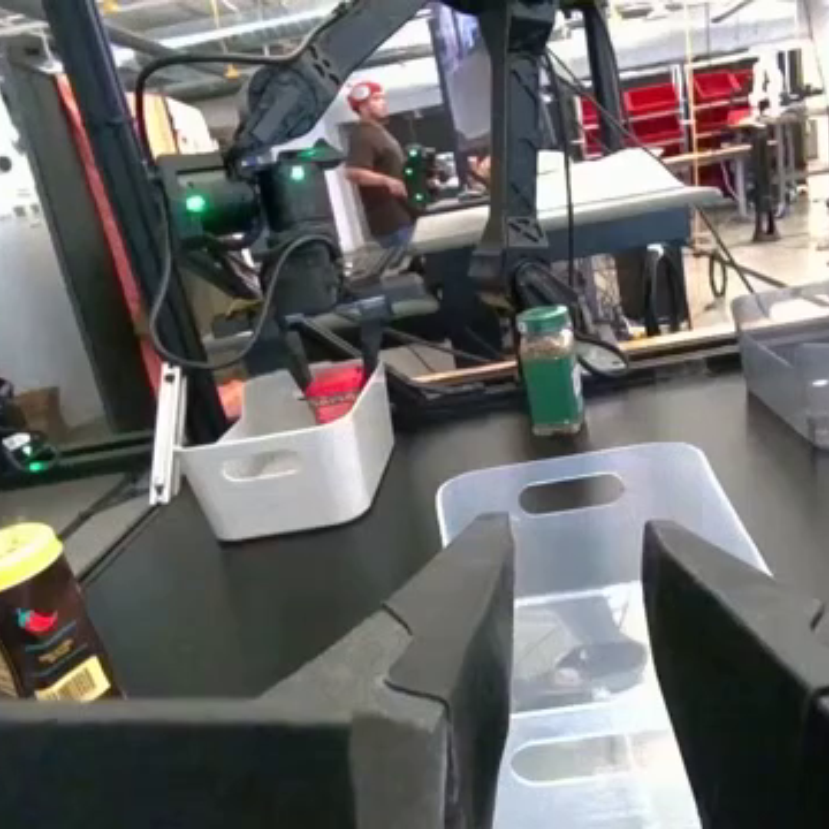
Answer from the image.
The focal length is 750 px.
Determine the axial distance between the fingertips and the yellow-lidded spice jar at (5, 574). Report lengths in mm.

199 millimetres

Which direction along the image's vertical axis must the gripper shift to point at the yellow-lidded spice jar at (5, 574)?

down

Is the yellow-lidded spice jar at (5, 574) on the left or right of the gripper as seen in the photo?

left

